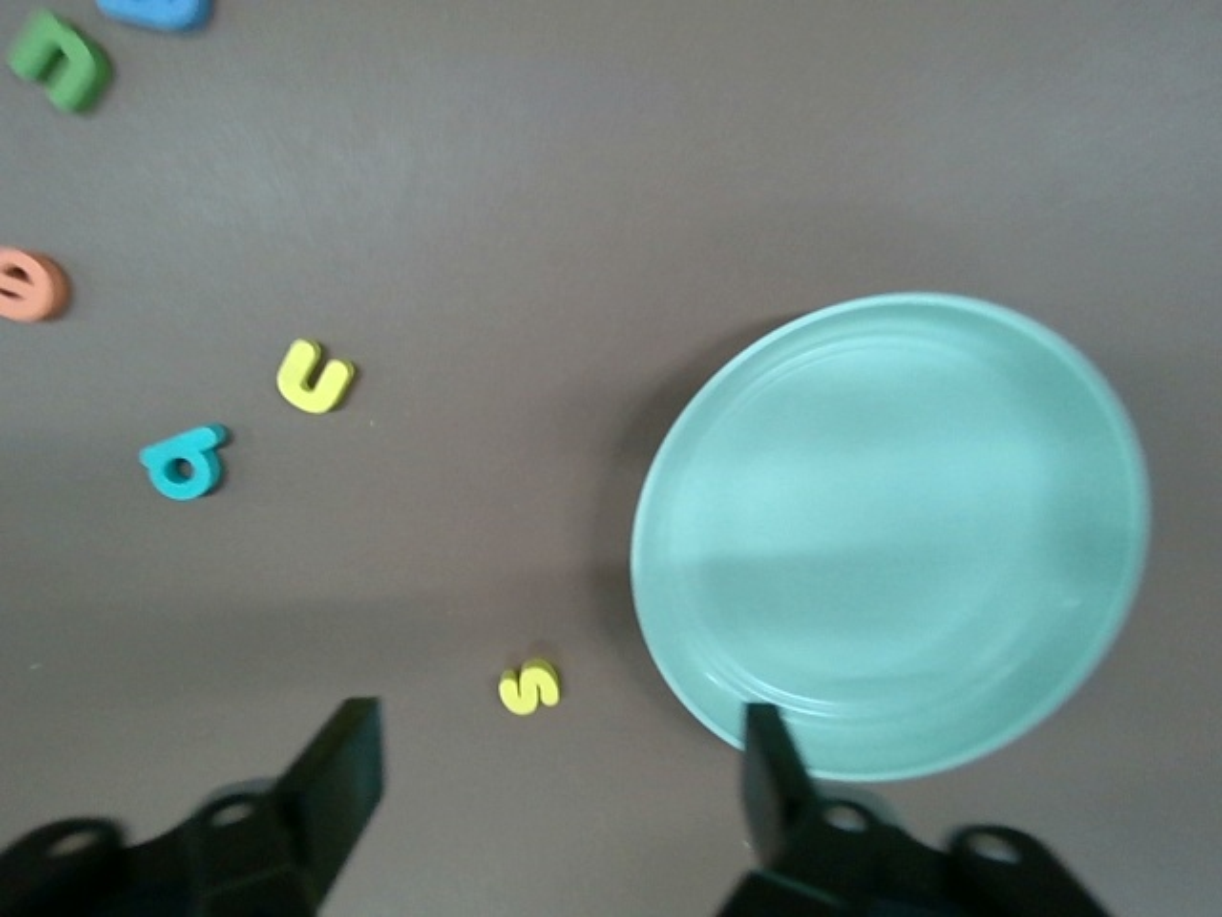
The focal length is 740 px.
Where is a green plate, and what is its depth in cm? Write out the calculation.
Position in the image: (892, 532)
Edges: (659, 451), (1124, 620)
Span in pixels = √((1124 - 659)² + (620 - 451)²) = 495 px
True span ≈ 19.7 cm
Depth = focal length · true span / span in pixels = 740 · 19.7 / 495 = 29.5 cm
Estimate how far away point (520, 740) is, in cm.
32.9
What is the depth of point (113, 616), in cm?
31.1
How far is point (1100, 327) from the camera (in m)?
0.29
